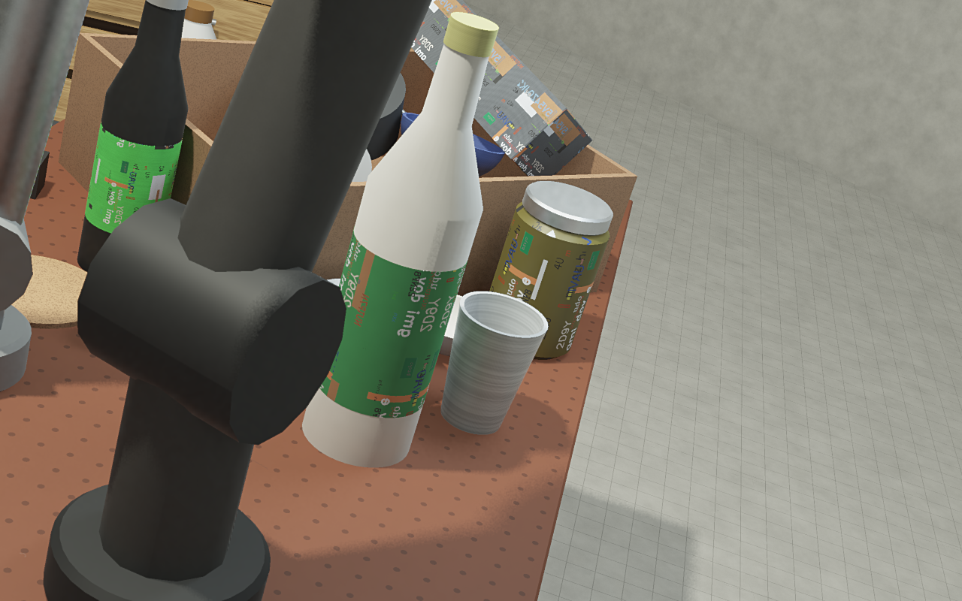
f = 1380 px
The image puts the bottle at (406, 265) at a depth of 85.9 centimeters.
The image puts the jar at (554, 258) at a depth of 108.9 centimeters.
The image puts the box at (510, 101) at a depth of 123.7 centimeters.
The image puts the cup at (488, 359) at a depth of 96.8 centimeters.
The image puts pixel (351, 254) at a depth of 88.2 centimeters.
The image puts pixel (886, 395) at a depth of 286.9 centimeters.
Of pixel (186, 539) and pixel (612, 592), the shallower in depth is pixel (186, 539).
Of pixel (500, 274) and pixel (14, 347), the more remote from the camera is pixel (500, 274).
